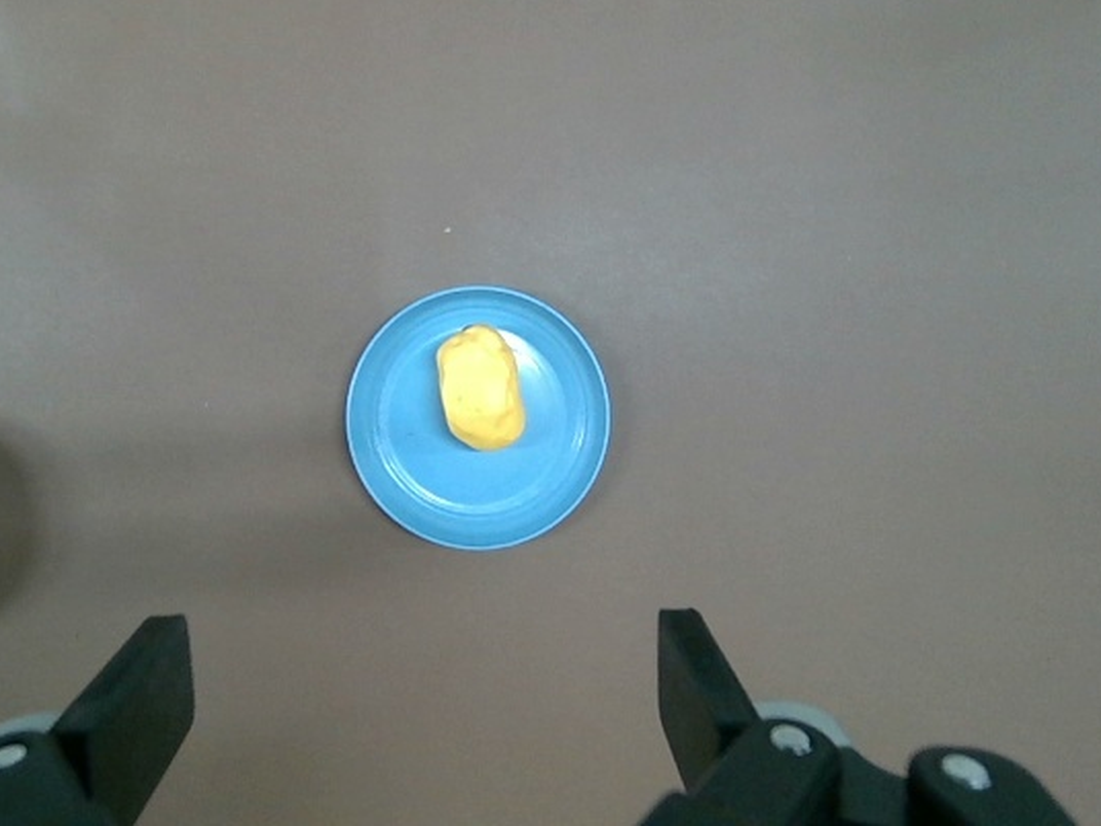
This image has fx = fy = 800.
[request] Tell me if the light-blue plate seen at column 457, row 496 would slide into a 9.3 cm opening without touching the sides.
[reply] Nope
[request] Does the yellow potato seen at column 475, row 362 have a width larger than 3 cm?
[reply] Yep
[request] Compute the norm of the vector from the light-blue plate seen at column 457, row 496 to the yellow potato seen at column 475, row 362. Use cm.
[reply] Roughly 11.3 cm
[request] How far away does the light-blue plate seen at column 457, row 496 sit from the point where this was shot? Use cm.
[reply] Roughly 60.9 cm
